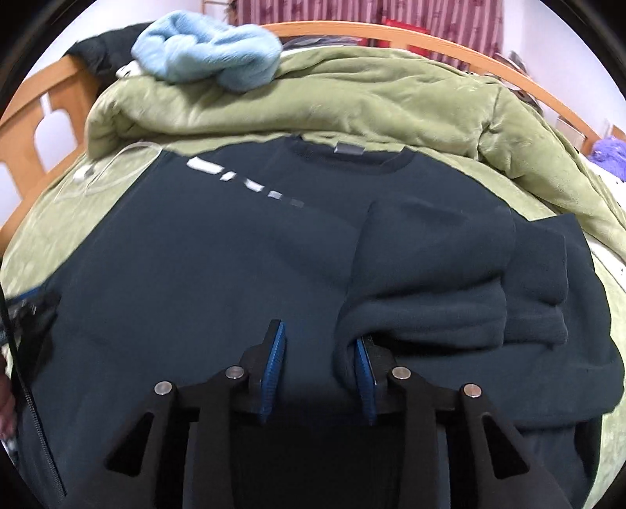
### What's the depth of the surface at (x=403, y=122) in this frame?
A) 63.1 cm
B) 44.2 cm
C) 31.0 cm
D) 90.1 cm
C) 31.0 cm

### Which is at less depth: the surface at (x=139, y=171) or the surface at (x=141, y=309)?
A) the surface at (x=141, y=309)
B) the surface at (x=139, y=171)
A) the surface at (x=141, y=309)

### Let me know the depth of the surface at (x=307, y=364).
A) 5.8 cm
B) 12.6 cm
B) 12.6 cm

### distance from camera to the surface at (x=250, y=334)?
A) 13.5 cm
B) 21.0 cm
A) 13.5 cm

